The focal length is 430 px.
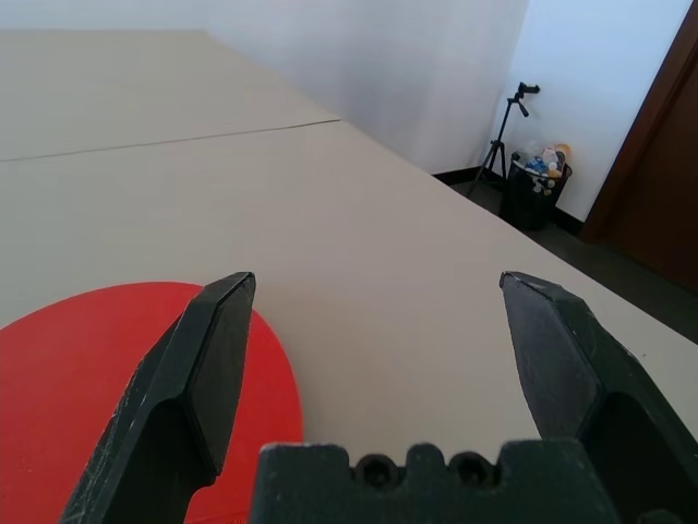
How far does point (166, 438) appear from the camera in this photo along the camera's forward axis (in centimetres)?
7.4

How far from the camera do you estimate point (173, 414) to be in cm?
7.6

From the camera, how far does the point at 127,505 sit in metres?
0.062

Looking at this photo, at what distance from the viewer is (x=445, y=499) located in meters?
0.056

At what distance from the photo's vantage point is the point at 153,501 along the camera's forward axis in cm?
6.9

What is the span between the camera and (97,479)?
0.063 metres

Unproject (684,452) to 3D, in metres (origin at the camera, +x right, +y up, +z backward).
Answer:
(0.053, -0.029, -0.065)

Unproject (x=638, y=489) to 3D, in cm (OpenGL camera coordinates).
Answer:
(5.0, -3.8, -7.2)

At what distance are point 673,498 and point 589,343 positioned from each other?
2.8cm

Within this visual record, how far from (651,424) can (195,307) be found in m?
0.089

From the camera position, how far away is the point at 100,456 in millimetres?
66

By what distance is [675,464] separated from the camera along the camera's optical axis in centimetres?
6.5

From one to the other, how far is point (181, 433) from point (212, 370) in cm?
1.3

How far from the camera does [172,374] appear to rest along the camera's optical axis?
0.256ft

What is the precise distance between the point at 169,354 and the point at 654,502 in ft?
0.289

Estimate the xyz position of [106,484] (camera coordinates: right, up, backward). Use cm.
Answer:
(-3.4, -3.2, -6.1)
